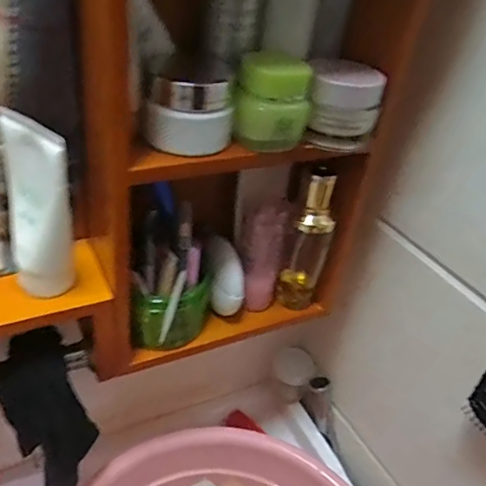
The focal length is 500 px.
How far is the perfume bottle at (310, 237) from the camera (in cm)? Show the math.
Endpoints: (331, 171), (289, 308)
Physical size ≈ 14.5 cm
Size in the image = √((331 − 289)² + (308 − 171)²) = 143 px
Depth = focal length × physical size ÷ size in the image = 500 × 14.5 ÷ 143 = 50.7 cm
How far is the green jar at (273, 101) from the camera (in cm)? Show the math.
Endpoints: (273, 51), (273, 151)
Physical size ≈ 7.6 cm
Size in the image = 151 − 51 = 100 px
Depth = focal length × physical size ÷ size in the image = 500 × 7.6 ÷ 100 = 38.0 cm
